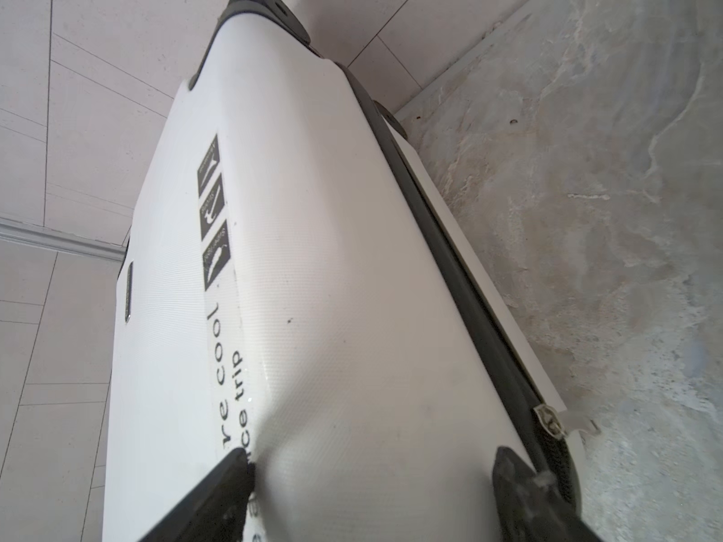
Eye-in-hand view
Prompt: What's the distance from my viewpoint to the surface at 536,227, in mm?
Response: 253 millimeters

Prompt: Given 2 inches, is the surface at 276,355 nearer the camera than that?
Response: No

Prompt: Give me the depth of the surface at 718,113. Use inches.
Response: 7.6 inches

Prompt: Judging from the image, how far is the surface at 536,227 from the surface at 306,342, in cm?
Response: 23.1 centimeters

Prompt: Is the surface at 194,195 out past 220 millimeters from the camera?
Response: No

